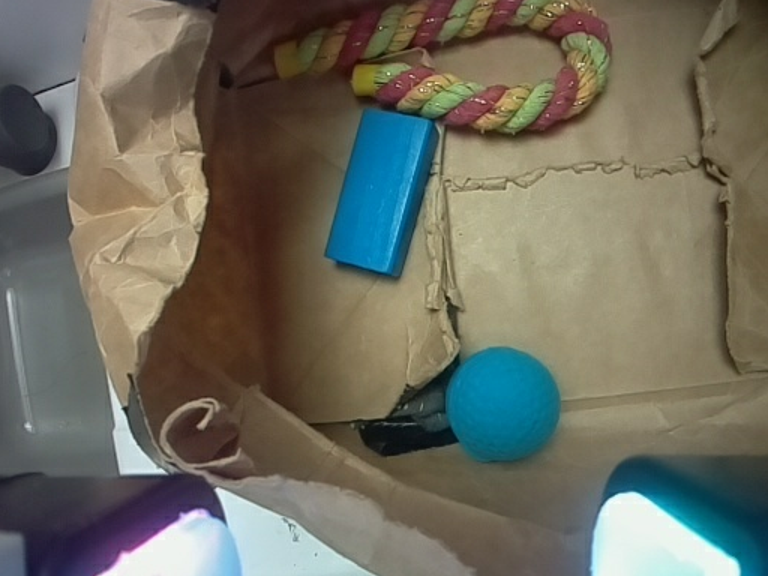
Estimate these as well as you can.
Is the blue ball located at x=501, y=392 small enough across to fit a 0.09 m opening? Yes.
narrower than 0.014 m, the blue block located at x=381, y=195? No.
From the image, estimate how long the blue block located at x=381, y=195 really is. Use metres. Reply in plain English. It's about 0.061 m long.
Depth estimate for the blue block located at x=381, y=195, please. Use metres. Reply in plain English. Looks like 0.193 m.
